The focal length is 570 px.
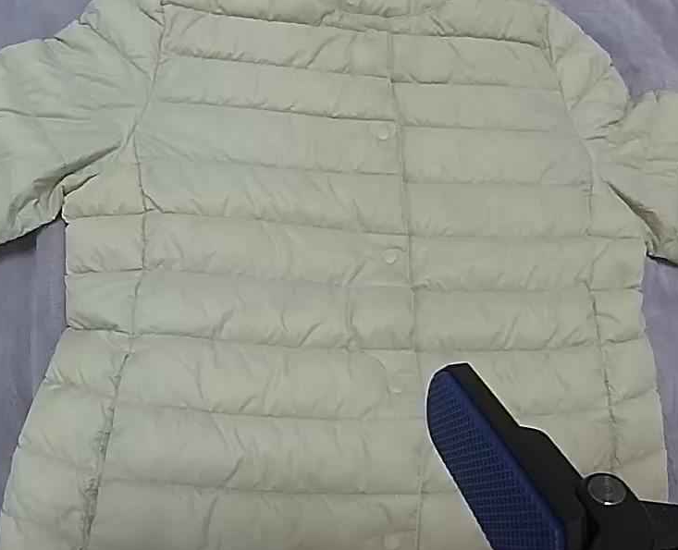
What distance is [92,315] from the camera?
12.55 inches

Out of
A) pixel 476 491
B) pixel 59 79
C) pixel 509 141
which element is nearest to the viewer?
pixel 476 491

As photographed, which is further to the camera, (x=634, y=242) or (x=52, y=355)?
(x=634, y=242)

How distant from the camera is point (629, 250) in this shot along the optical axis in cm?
39.8

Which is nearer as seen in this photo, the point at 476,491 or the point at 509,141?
the point at 476,491

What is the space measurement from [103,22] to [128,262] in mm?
196

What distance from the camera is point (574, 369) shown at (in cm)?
36.0

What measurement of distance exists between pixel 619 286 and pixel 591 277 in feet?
0.088

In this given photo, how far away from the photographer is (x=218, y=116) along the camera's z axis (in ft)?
1.246

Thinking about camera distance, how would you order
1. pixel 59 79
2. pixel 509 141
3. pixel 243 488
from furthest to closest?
pixel 509 141 → pixel 59 79 → pixel 243 488

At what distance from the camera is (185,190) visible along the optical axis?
35.5 centimetres

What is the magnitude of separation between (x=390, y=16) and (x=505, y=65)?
10.5 cm

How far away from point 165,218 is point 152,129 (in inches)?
2.78

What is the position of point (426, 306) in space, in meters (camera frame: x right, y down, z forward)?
(0.056, 0.020, 0.361)

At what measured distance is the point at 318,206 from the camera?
372 mm

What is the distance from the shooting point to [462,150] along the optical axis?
1.349 feet

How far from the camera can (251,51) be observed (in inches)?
15.76

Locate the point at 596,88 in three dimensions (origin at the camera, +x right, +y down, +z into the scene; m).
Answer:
(0.236, -0.151, 0.452)

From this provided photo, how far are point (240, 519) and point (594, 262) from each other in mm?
295

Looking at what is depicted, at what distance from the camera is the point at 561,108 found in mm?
439

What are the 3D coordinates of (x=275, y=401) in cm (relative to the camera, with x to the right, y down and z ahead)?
(-3.3, 7.1, 31.4)

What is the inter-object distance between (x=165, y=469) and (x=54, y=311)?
0.129 metres

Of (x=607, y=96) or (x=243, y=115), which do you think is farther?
(x=607, y=96)
